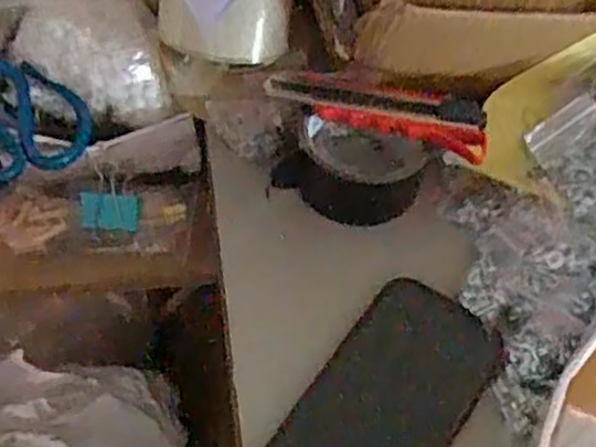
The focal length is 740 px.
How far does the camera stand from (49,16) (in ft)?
1.845

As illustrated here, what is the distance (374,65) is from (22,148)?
0.257m

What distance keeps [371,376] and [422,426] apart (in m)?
0.040

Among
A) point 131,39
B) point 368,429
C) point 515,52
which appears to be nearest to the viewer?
point 368,429

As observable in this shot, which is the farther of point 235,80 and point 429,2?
point 235,80

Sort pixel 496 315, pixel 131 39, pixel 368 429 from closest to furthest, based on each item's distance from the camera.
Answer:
pixel 368 429 → pixel 496 315 → pixel 131 39

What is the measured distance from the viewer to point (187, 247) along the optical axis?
57.9cm

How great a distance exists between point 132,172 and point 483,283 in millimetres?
285

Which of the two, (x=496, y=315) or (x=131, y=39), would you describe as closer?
(x=496, y=315)

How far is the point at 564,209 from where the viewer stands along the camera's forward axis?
1.538 feet

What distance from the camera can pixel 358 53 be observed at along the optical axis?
50.2cm

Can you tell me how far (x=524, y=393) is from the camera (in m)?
0.427

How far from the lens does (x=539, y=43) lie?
491mm

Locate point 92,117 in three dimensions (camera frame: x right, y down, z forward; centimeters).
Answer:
(-15.6, -8.0, 56.6)

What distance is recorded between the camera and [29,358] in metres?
0.753

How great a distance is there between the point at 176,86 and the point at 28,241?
16.0cm

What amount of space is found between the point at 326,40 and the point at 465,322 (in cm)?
21.1

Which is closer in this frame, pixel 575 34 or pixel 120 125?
pixel 575 34

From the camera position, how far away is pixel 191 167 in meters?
0.587

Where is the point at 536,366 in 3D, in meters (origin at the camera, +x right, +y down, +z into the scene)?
(0.142, 0.085, 0.432)

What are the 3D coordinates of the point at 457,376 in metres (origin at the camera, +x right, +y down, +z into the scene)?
(0.094, 0.090, 0.430)

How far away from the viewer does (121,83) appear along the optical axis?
1.808 feet

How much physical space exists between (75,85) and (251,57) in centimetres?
14.1
